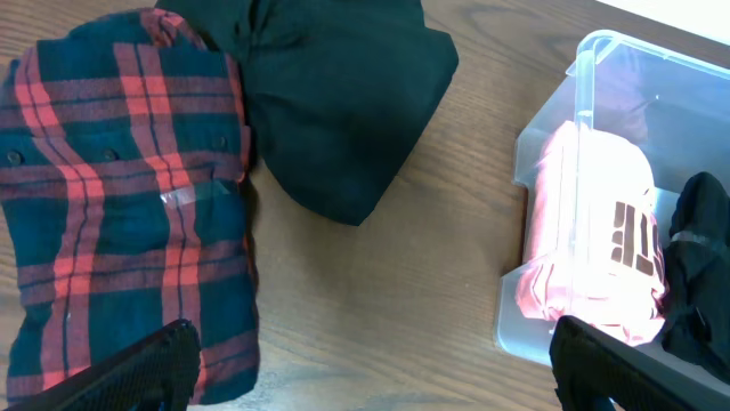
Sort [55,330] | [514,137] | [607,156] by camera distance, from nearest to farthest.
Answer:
[55,330], [607,156], [514,137]

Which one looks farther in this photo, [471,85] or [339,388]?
[471,85]

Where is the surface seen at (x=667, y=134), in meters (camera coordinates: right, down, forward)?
(0.298, -0.072, 0.364)

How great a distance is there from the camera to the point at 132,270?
27.0cm

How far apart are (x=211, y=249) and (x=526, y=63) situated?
1.361ft

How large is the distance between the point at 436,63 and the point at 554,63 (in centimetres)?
19.2

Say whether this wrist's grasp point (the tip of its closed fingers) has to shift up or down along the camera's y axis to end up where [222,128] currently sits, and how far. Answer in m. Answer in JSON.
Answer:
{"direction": "up", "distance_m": 0.096}

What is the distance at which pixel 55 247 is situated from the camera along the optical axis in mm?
271

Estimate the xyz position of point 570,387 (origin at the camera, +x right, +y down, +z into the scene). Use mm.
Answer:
(48, 43, 86)

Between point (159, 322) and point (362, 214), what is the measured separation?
0.182m

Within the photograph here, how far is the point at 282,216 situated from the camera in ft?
1.135

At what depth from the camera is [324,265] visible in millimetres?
338

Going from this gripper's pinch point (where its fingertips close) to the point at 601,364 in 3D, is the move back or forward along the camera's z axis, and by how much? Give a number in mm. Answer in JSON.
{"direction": "back", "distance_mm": 21}

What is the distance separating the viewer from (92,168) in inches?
11.14

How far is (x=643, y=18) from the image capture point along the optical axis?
1.684 ft

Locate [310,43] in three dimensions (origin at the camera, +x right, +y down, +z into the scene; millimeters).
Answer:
(-54, -154, 350)

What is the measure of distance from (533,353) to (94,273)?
1.201ft

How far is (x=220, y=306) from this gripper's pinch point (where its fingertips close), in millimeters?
216

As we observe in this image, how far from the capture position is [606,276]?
298 millimetres

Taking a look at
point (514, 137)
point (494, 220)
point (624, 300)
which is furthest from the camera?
point (514, 137)

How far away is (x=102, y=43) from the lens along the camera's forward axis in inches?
9.95

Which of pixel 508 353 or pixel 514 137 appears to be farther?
pixel 514 137

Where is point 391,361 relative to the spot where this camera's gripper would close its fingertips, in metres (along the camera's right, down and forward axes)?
(0.022, 0.101, 0.227)

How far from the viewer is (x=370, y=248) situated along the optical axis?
35.0 centimetres

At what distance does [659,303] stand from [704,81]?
0.185 meters

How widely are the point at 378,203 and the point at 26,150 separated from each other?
28.4 cm
